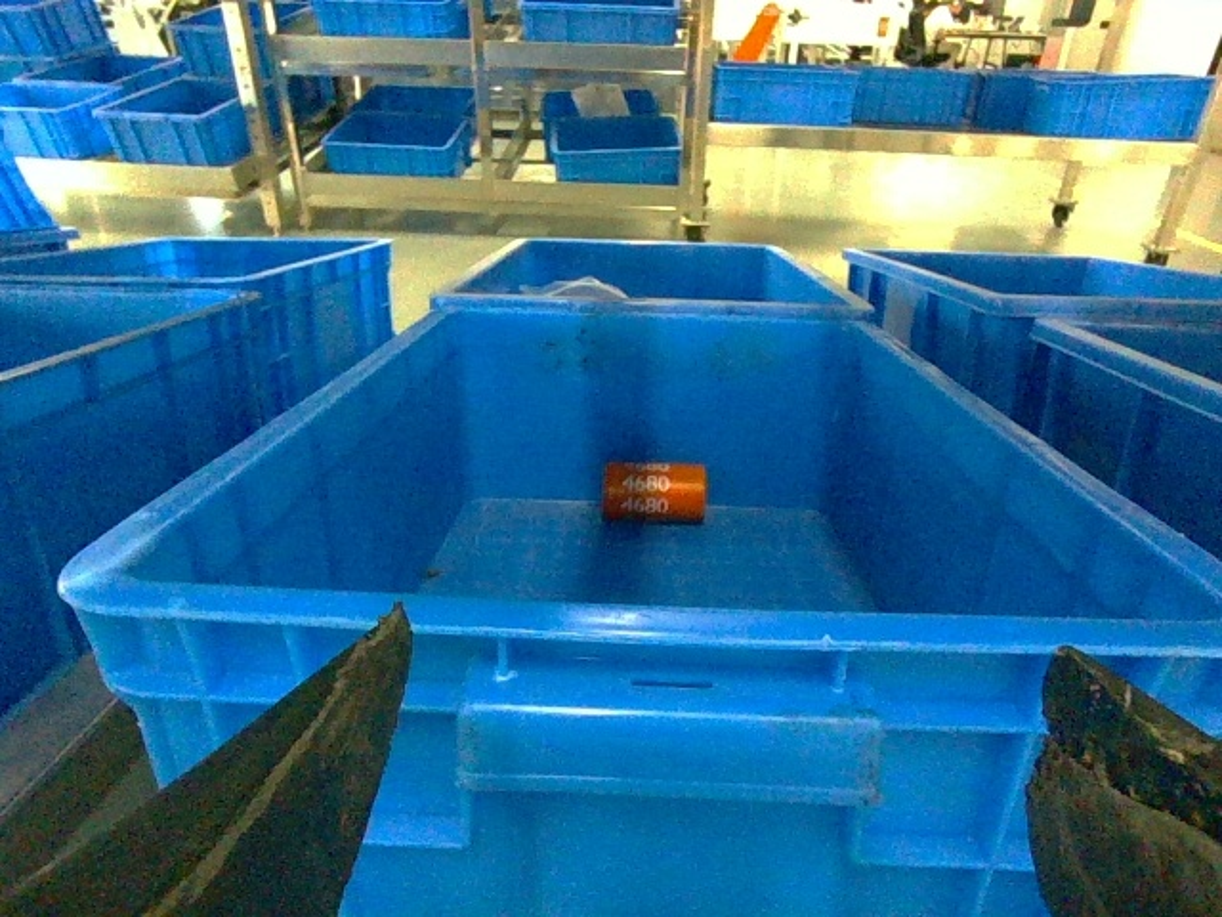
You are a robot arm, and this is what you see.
Prompt: What length does the orange cap at <655, 491> have, in m? A rough figure will do. Leave out the unit.
Response: 0.08

Prompt: which one closer to camera, the orange cap at <655, 491> or the large blue crate at <766, 707>?
Response: large blue crate

Prompt: More than 0.03 meters wide: is that true of the orange cap at <655, 491>? True or false?
Response: true

